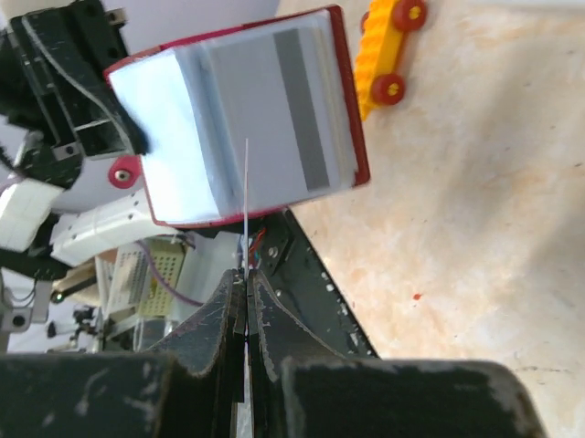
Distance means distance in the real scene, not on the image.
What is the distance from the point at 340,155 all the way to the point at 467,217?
0.119 m

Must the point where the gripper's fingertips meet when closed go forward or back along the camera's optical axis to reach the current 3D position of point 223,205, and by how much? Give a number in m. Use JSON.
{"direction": "forward", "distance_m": 0.073}

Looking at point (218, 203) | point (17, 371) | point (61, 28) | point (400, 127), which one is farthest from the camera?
point (400, 127)

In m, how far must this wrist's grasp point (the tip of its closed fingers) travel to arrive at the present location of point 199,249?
0.738

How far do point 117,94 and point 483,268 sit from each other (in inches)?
10.09

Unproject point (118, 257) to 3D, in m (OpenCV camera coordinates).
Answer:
(-0.419, 0.093, 0.913)

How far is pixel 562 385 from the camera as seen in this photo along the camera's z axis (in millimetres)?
220

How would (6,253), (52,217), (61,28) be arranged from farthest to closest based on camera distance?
(52,217)
(6,253)
(61,28)

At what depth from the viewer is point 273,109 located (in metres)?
0.207

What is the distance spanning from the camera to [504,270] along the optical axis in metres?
0.257

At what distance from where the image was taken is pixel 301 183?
22.2 centimetres

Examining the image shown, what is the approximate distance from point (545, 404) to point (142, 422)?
26.0 centimetres

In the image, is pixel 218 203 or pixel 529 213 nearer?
pixel 218 203

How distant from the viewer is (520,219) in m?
0.252

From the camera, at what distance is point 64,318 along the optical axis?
3090 millimetres

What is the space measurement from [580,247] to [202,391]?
0.242 meters

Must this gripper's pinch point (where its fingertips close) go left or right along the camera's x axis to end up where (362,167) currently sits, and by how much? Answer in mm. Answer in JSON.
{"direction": "right", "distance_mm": 57}

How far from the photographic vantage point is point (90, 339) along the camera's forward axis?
280.0 cm

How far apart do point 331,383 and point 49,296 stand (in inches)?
36.65

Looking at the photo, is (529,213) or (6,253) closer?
(529,213)

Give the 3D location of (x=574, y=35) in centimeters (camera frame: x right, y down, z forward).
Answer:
(16.1, -10.6, 24.1)

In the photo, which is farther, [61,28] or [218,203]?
[61,28]

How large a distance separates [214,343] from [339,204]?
35.5 cm

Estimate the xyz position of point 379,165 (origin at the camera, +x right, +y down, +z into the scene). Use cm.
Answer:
(8.0, -4.9, 37.5)

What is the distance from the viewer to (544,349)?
9.04 inches

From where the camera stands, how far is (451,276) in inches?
11.43

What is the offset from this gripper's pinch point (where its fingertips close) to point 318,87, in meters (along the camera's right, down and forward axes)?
(0.031, -0.089, 0.058)
